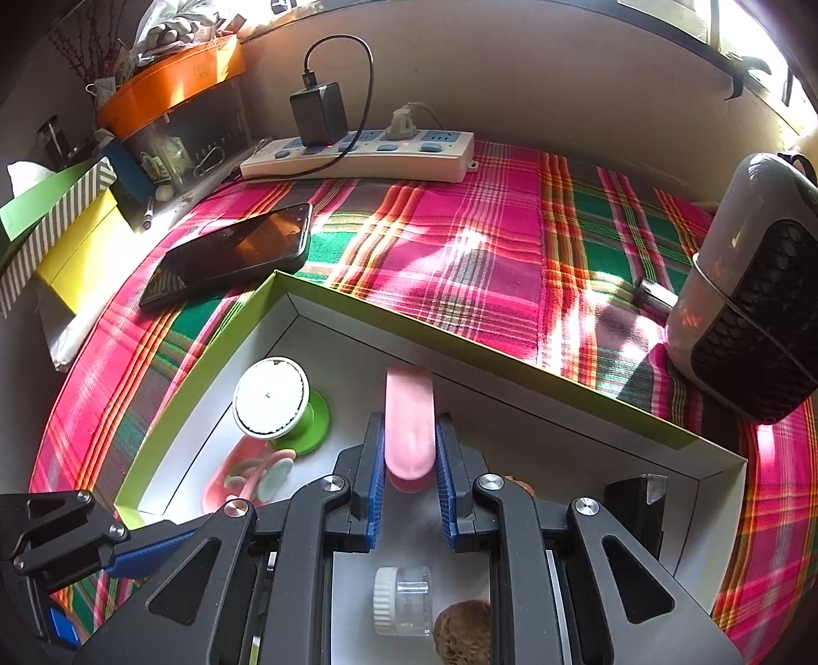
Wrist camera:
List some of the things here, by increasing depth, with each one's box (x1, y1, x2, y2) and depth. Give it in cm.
1. clear jar with white lid: [373, 566, 433, 637], 7.2 cm
2. white green cardboard box: [115, 273, 746, 665], 11.9 cm
3. black smartphone: [140, 203, 312, 309], 20.1 cm
4. white power strip: [241, 130, 478, 183], 23.0 cm
5. black power adapter: [290, 70, 349, 147], 23.9 cm

